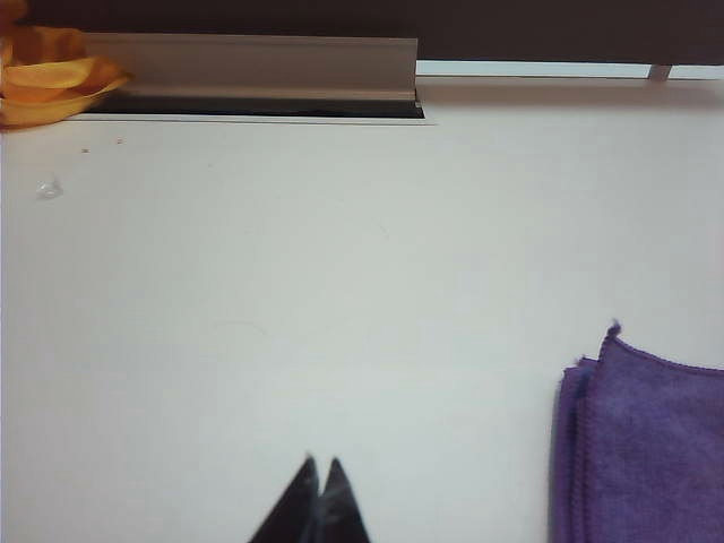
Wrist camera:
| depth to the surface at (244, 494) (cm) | 20.6 |
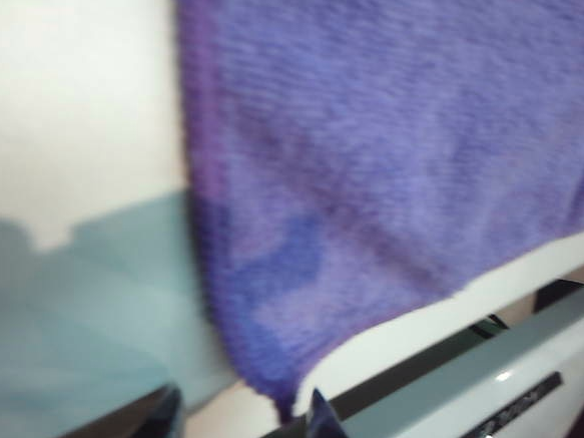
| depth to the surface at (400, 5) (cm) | 8.7 |
